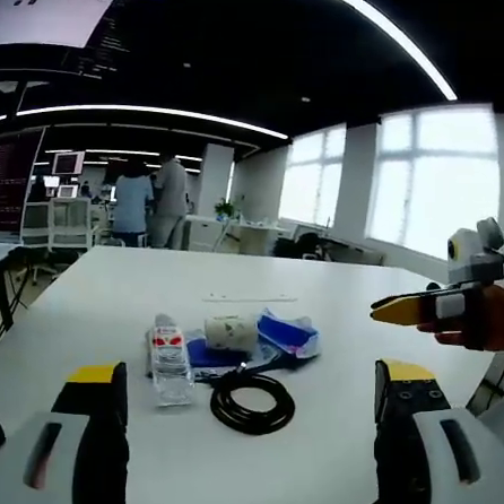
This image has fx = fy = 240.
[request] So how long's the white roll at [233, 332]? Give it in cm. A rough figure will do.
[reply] Roughly 8 cm.
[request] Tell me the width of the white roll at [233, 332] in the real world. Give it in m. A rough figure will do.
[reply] Roughly 0.06 m.
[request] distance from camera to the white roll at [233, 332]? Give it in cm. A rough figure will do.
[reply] Roughly 37 cm.
